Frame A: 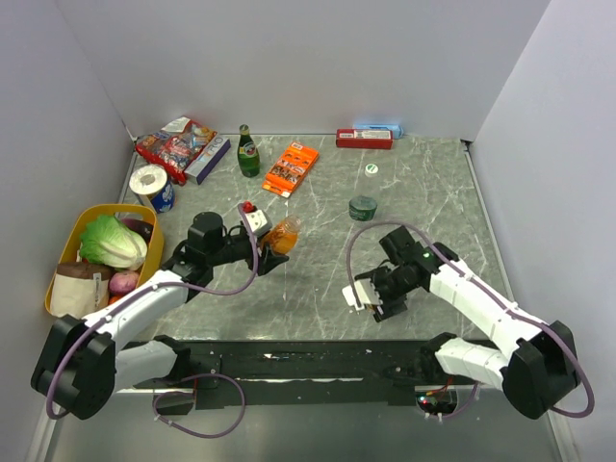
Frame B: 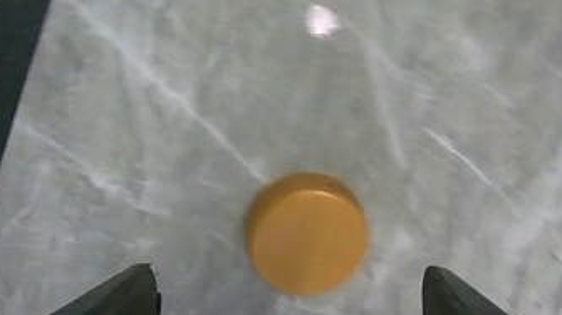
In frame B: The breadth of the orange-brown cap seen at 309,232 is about 4.0 cm.
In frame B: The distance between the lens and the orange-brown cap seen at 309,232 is 21.0 cm.
